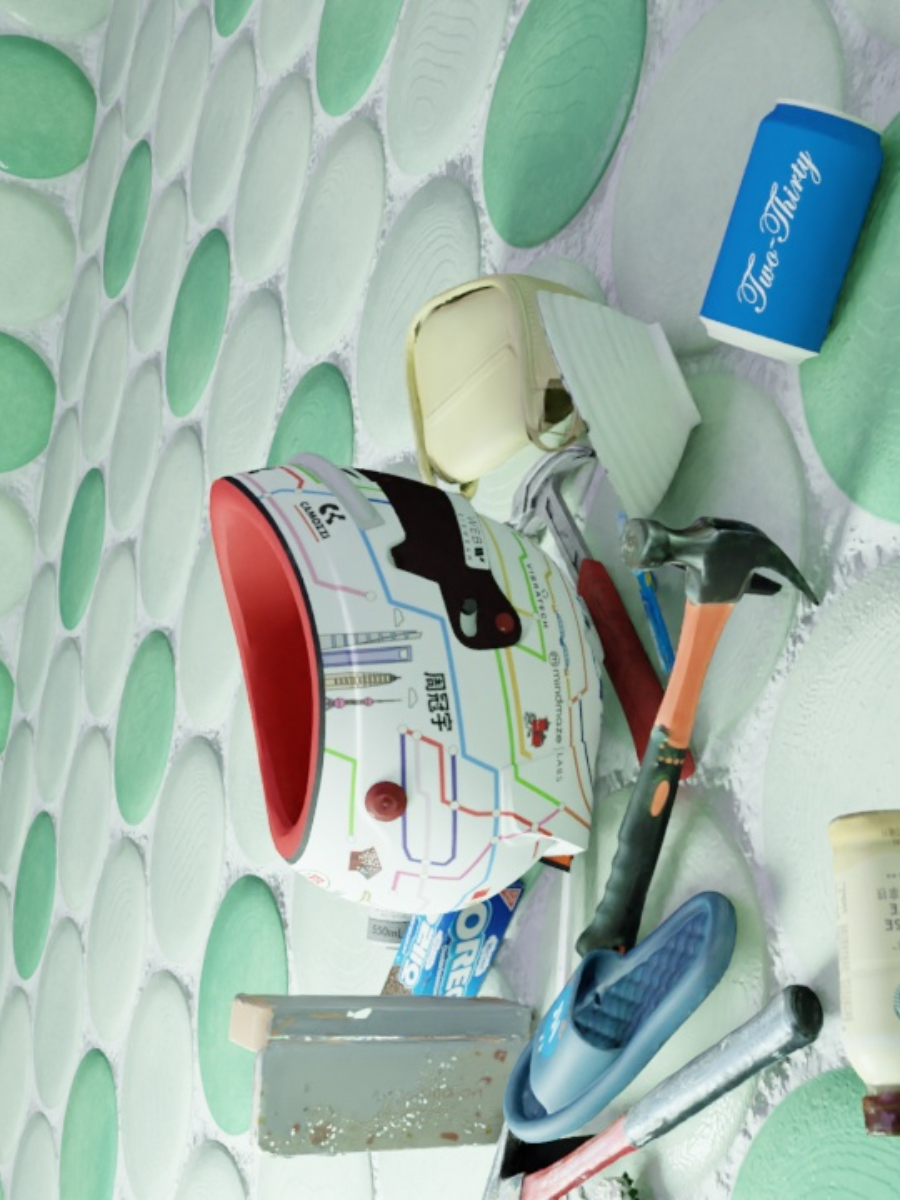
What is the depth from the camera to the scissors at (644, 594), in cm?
102.9
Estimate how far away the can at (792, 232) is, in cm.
93.8
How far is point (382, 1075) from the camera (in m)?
1.042
